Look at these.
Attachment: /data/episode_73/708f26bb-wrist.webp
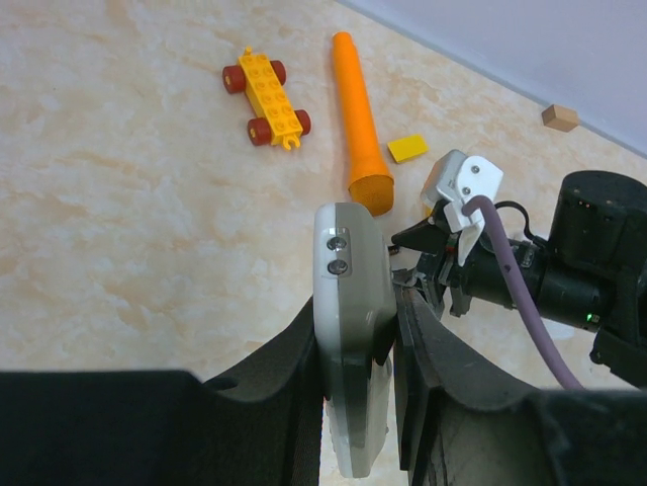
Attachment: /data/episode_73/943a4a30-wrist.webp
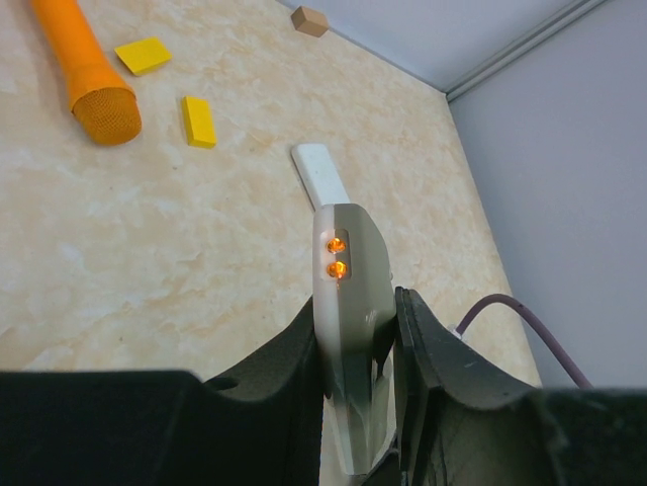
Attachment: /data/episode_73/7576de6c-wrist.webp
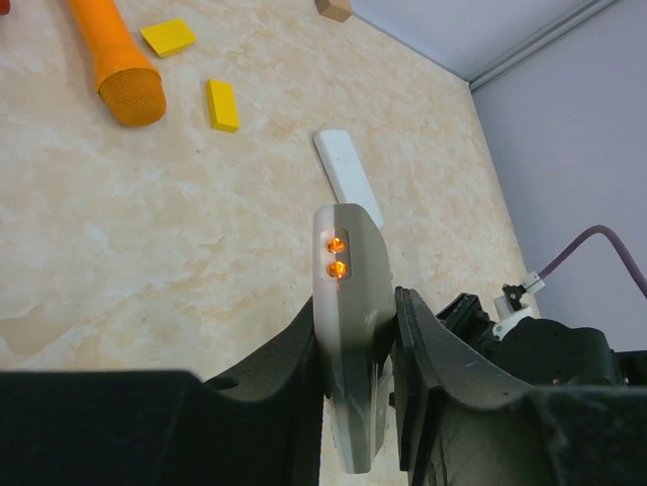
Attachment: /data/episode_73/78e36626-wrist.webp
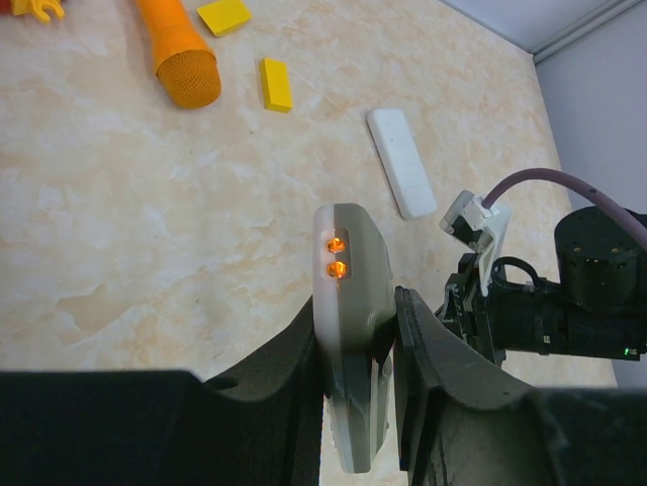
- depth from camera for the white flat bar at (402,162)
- Approximately 0.503 m.
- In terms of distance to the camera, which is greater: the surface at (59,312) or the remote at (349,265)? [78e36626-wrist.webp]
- I think the surface at (59,312).
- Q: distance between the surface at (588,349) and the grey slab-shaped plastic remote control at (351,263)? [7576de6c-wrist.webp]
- 0.231 m
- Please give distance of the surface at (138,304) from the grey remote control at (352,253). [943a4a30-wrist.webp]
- roughly 0.287 m
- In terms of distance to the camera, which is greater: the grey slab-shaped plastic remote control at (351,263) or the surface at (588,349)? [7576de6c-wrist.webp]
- The surface at (588,349) is further.
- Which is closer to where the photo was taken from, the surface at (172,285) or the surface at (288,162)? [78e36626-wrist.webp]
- Going with the surface at (172,285).
